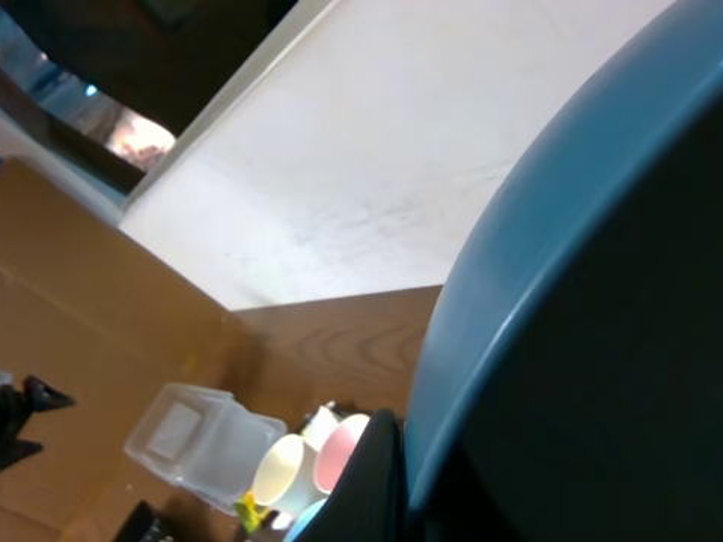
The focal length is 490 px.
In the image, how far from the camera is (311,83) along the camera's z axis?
515mm

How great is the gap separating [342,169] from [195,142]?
0.283 meters

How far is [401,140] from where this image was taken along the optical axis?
509 millimetres

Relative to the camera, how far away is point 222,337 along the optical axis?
1268 millimetres

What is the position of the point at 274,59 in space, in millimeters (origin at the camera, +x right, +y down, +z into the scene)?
(-90, -224, 522)

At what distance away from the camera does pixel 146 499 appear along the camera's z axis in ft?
3.058

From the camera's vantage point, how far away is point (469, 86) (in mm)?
414

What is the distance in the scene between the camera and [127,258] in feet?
4.169

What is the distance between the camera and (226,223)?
916mm

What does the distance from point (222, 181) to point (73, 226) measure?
24.58 inches

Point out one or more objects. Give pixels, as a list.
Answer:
- deep-blue plate [643,301]

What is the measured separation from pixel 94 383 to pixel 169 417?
14.67 inches

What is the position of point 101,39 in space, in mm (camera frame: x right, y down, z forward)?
(-373, -334, 728)

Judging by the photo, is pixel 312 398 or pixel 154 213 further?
pixel 154 213

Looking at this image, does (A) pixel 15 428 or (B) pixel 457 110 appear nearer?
(B) pixel 457 110

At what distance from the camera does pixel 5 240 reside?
112.8 cm

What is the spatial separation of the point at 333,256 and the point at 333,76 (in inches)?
13.98

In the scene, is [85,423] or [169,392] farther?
[85,423]
